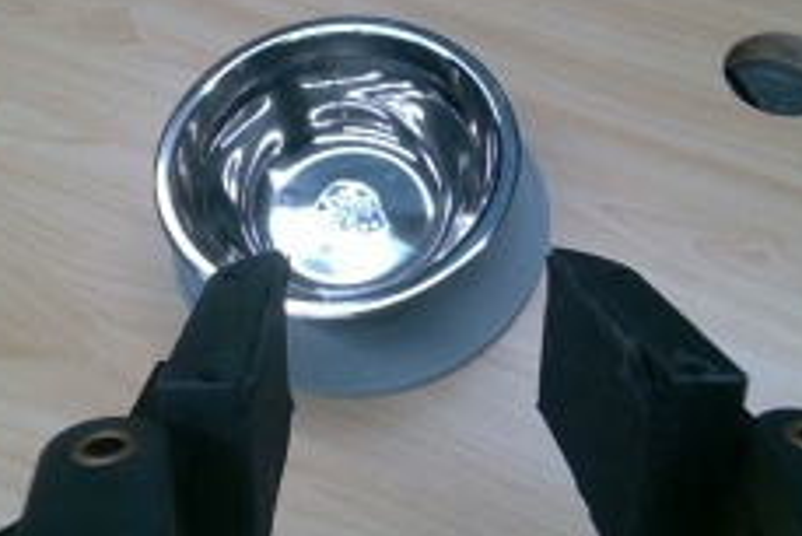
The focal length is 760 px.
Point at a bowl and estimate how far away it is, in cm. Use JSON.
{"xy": [337, 152], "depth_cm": 32.9}
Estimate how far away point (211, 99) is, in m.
0.304
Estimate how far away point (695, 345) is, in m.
0.076
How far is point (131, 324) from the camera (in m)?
0.317
